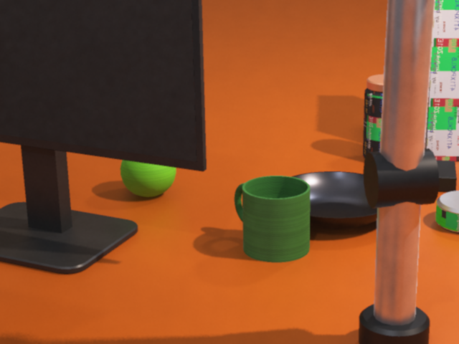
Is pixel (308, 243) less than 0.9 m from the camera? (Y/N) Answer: N
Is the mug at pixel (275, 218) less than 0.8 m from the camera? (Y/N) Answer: N
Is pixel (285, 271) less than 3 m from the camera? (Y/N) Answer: Y
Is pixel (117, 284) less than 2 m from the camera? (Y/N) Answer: Y
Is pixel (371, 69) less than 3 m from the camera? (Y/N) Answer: Y
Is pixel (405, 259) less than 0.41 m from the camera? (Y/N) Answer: N
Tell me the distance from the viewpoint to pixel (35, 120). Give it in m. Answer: 1.3 m
